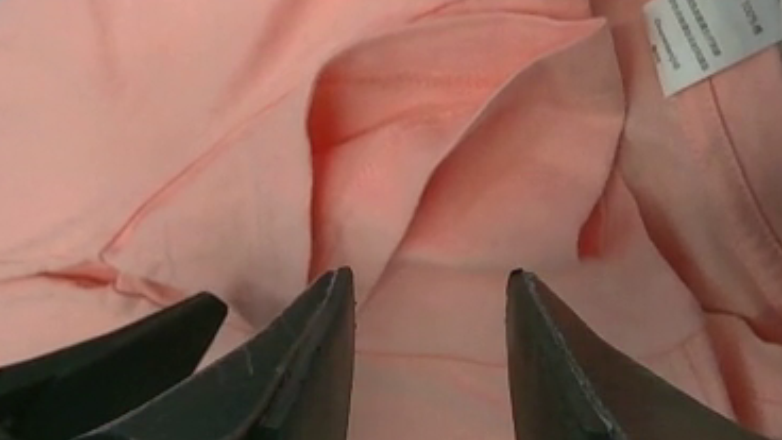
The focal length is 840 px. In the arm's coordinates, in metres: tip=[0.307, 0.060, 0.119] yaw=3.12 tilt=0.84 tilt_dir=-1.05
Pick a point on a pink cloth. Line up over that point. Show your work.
Pink cloth: at (364, 54)
Spot straight below the gripper: (600, 197)
Offset right in the picture ≈ -0.069 m
Offset up in the picture ≈ 0.038 m
Picture right, in the arm's axes = (cos(yaw), sin(yaw)) = (cos(3.12), sin(3.12)) = (-1.000, 0.022)
Picture up, in the arm's axes = (-sin(yaw), cos(yaw)) = (-0.022, -1.000)
Move = offset right · picture right + offset up · picture up = -0.069 · (-1.000, 0.022) + 0.038 · (-0.022, -1.000) = (0.068, -0.040) m
New position = tip + move = (0.307, 0.060) + (0.068, -0.040) = (0.375, 0.020) m
Distance to move = √(0.068² + (-0.040)²) = 0.079 m
Lined up before moving (within 0.02 m)? 0.079 ≥ 0.02, so no
